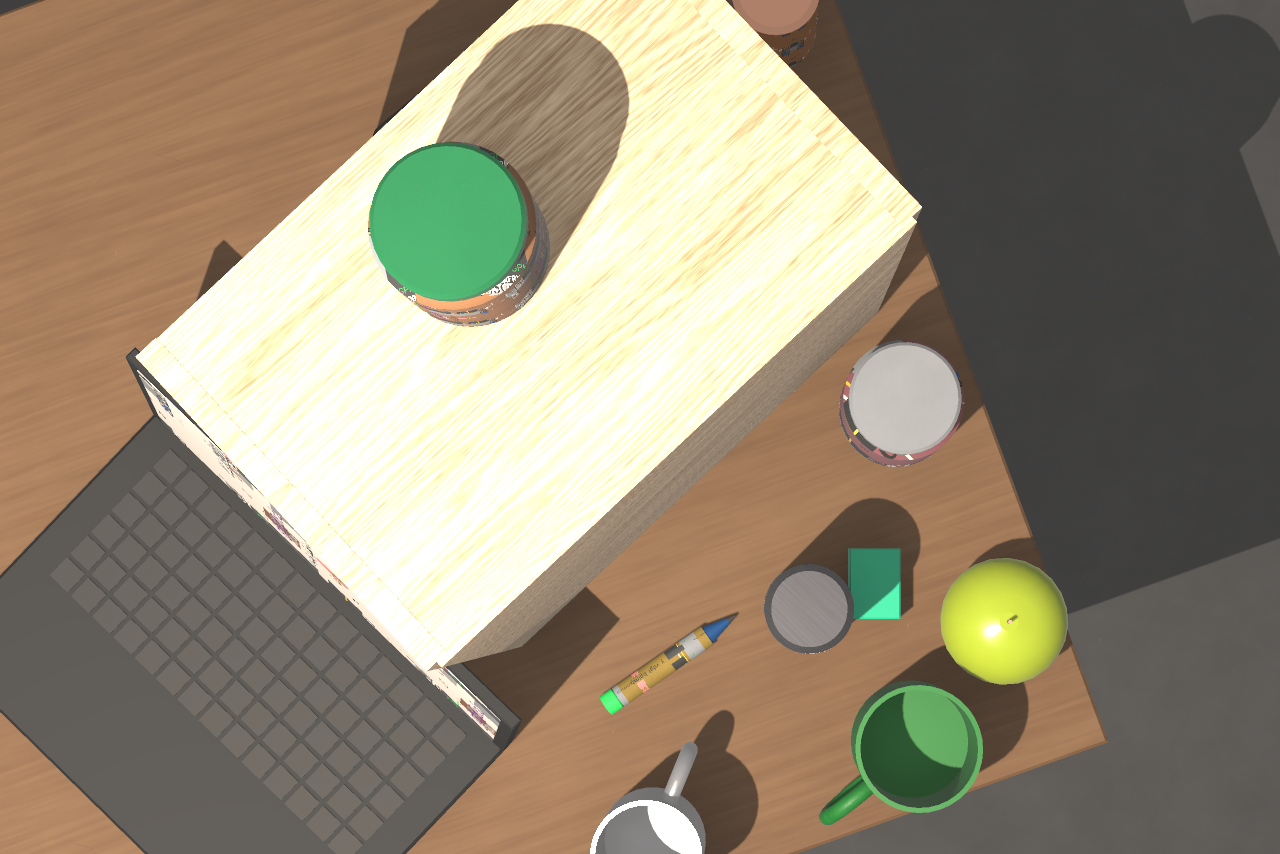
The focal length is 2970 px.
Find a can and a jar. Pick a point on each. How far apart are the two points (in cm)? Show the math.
Can: pixel (809, 608), depth: about 175.0 cm
Jar: pixel (459, 234), depth: about 130.9 cm
Offset in the image plane: about 26.3 cm
Depth offset = 175.0 - 130.9 = 44.1 cm
Straight-line distance = sqrt(offset in the image plane^2 + depth offset^2) = sqrt(26.3^2 + 44.1^2) = 51.3 cm
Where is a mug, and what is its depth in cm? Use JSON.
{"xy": [910, 751], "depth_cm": 187.3}
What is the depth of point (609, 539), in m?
1.64
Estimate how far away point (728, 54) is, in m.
1.42
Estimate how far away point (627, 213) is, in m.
1.42
